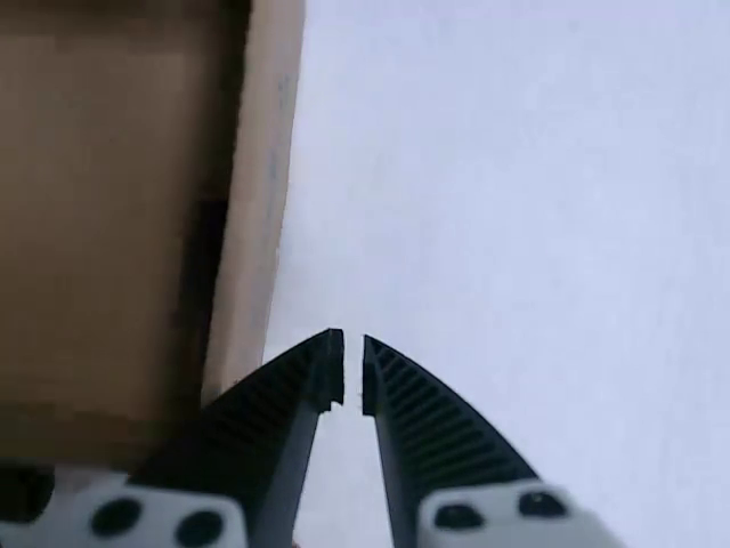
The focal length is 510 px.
point [230, 268] to point [118, 305] straight line (cm): 6.8
camera depth of point [548, 333] (cm): 17.4
nearer to lens (point [195, 158] / point [260, 156]): point [260, 156]
shallower of point [230, 268] and point [162, 223]: point [230, 268]
